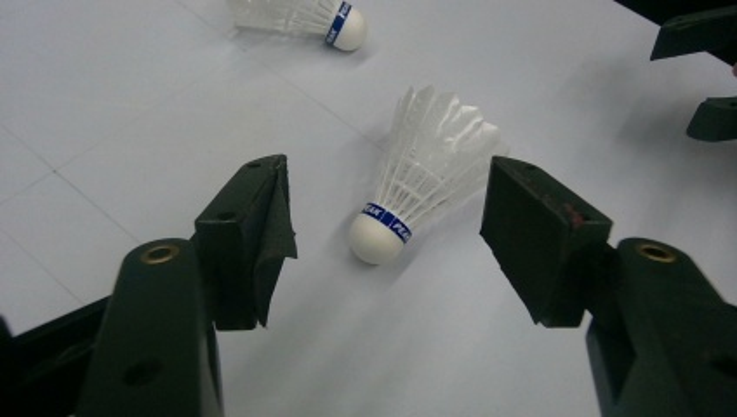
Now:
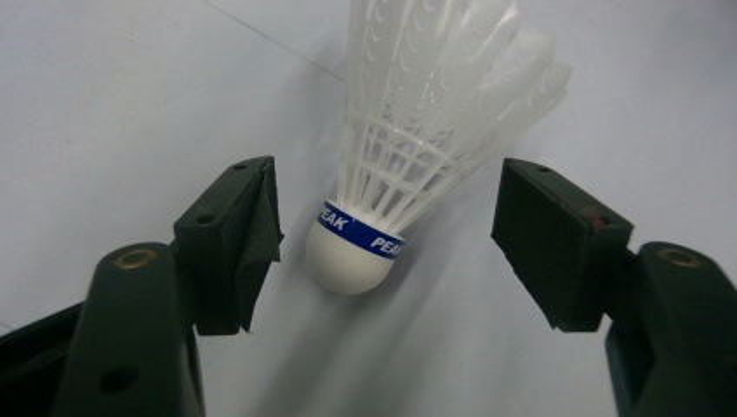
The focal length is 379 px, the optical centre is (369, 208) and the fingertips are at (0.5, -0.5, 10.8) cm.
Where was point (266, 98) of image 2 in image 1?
[332, 149]
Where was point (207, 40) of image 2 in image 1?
[301, 113]
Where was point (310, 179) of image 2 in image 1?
[353, 200]
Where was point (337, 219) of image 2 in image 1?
[375, 210]
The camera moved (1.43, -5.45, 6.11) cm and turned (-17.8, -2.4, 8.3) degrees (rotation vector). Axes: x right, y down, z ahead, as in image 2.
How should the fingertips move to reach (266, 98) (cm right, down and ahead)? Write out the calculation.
In image 1: (332, 149)
Lens distortion: small
Without the rotation = (332, 149) rotated by (17.8, 2.4, -8.3) degrees = (327, 24)
Parallax in y = 24 - 98 = -74 px
Pixels from centre = 24 - 208 = -184 px
Depth = (focal length * move down - pixels from centre * move ahead) / parallax = (379 * (-5.45) - (-184) * 6.11) / (-74) = (-2065.55 - (-1124.24)) / (-74) = -941.31 / (-74) = 12.7 cm
Right of the camera = (x - centre x) * depth / focal length = (266 - 369) * 12.7 / 379 = -3.5 cm
Down from the camera = (y - centre y) * depth / focal length = (98 - 208) * 12.7 / 379 = -3.7 cm
From the fingertips = (right, down, depth) - fingertips = (-3.5, -3.7, 12.7) - (0.5, -0.5, 10.8) = (-4.0, -3.2, 1.9) cm
Between the fingers? no
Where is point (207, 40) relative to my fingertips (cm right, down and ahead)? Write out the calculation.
In image 1: (301, 113)
Lens distortion: small
Without the rotation = (301, 113) rotated by (17.8, 2.4, -8.3) degrees = (285, -14)
Parallax in x = 285 - 207 = 78 px
Pixels from centre = 285 - 369 = -84 px
Depth = (focal length * move right - pixels from centre * move ahead) / parallax = (379 * 1.43 - (-84) * 6.11) / 78 = (541.97 - (-513.24)) / 78 = 1055.21 / 78 = 13.5 cm
Right of the camera = (x - centre x) * depth / focal length = (207 - 369) * 13.5 / 379 = -5.8 cm
Down from the camera = (y - centre y) * depth / focal length = (40 - 208) * 13.5 / 379 = -6.0 cm
From the fingertips = (right, down, depth) - fingertips = (-5.8, -6.0, 13.5) - (0.5, -0.5, 10.8) = (-6.3, -5.5, 2.7) cm
Between the fingers? no
